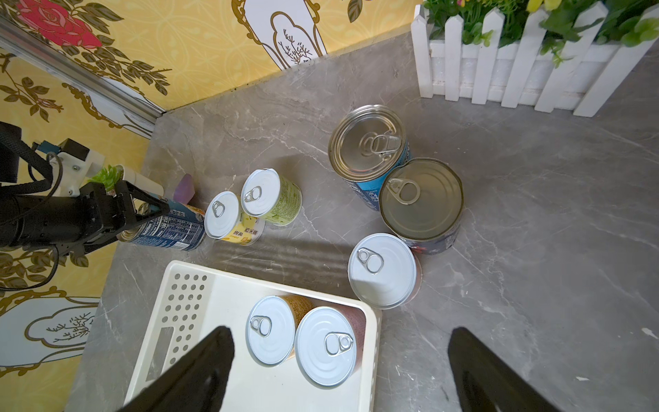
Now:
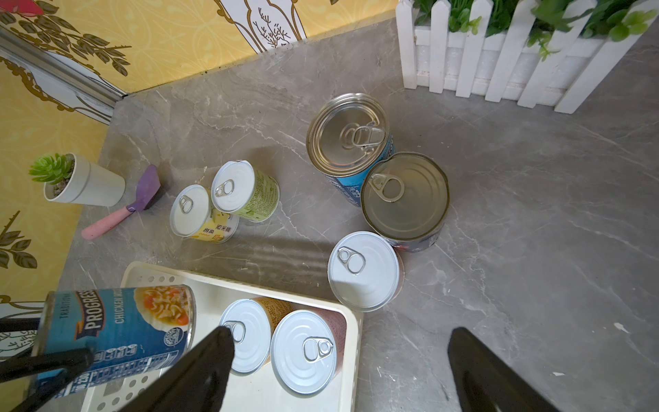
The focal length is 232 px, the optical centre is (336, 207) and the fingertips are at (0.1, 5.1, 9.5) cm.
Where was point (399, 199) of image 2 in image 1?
[415, 201]
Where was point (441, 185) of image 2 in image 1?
[455, 188]
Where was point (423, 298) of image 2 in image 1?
[440, 299]
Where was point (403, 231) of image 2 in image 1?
[419, 231]
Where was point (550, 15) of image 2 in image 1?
[559, 27]
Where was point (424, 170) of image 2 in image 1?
[439, 174]
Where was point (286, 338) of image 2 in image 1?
[309, 333]
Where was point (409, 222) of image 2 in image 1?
[425, 223]
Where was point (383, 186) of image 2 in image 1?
[400, 190]
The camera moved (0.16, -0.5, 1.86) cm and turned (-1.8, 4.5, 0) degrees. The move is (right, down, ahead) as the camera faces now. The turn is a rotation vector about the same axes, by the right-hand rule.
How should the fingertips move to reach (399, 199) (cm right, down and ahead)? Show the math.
Match in image 1: (415, 201)
Lens distortion: small
Corrected for the turn = (415, 201) rotated by (1.8, -4.5, 0) degrees = (395, 194)
Disparity in y = 194 - 199 = -5 px, too small to triangulate
Depth ≈ 20.2 cm
Right of the camera = (x - centre x) × depth / focal length = (399 - 336) × 20.2 / 232 = 5.5 cm
Down from the camera = (y - centre y) × depth / focal length = (199 - 207) × 20.2 / 232 = -0.7 cm
Offset = (right, down, depth) - fingertips = (5.5, -0.7, 20.2) - (0.1, 5.1, 9.5) = (5.4, -5.8, 10.7) cm
Would the fingertips close on that exact spot? no
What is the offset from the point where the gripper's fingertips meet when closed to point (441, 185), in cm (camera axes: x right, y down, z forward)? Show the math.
Match in image 1: (455, 188)
Lens distortion: small
Corrected for the turn = (455, 188) rotated by (1.8, -4.5, 0) degrees = (433, 181)
Disparity in x = 433 - 441 = -8 px, too small to triangulate
Depth ≈ 19.4 cm
Right of the camera ≈ 8.7 cm
Down from the camera ≈ -1.7 cm
Offset = (right, down, depth) - fingertips = (8.7, -1.7, 19.4) - (0.1, 5.1, 9.5) = (8.6, -6.8, 9.9) cm
Would the fingertips close on that exact spot? no
